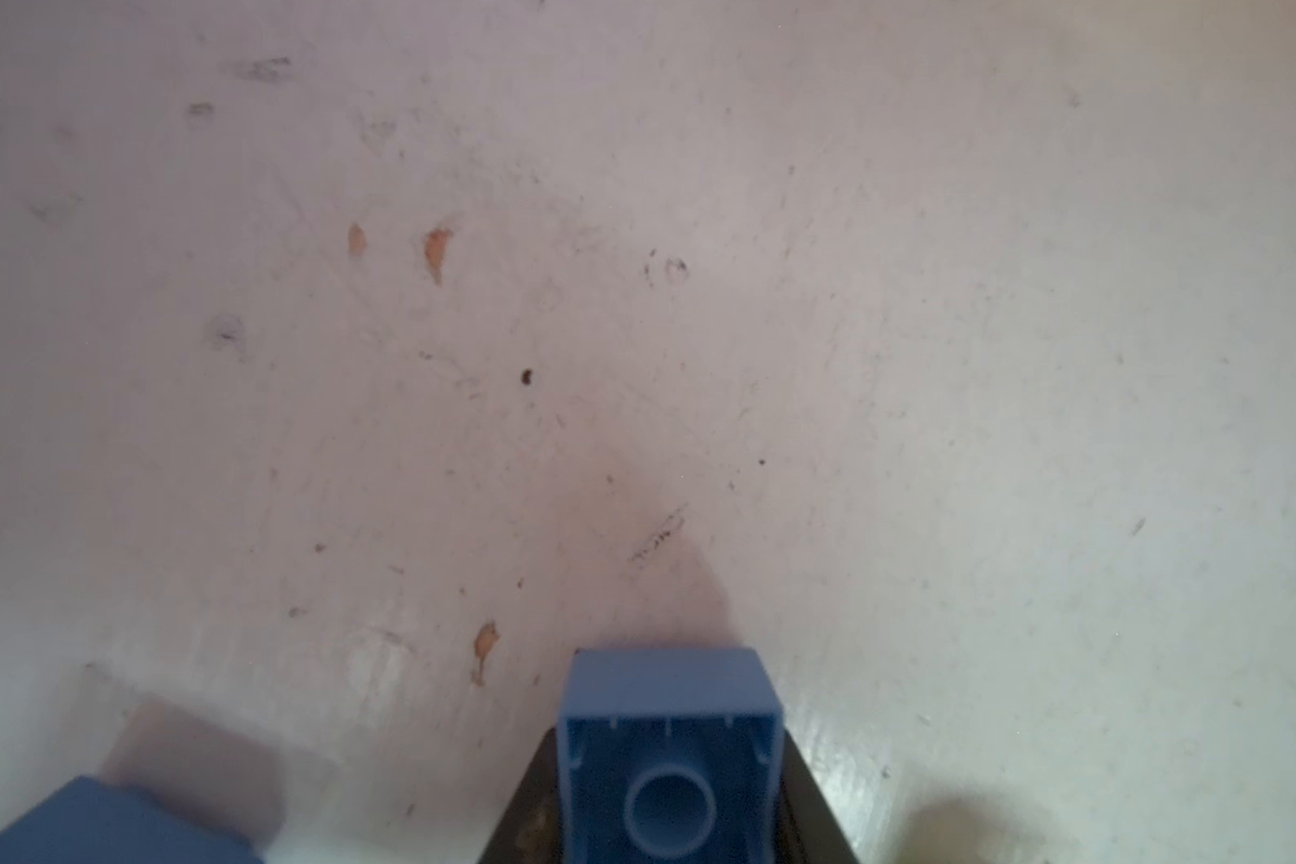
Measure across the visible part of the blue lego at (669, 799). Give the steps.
True size ≈ 3.0 cm
Edges: (560, 799), (776, 799)
Size in the image = 776 - 560 = 216 px
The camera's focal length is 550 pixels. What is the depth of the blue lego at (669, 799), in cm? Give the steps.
Distance from the camera = focal length * true size / size in the image = 550 * 3.0 / 216 = 7.6 cm
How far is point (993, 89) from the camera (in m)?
0.097
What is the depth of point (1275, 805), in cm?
11.8
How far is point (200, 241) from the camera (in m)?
0.086
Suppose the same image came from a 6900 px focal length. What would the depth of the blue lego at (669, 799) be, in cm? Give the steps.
Distance from the camera = focal length * true size / size in the image = 6900 * 3.0 / 216 = 95.8 cm
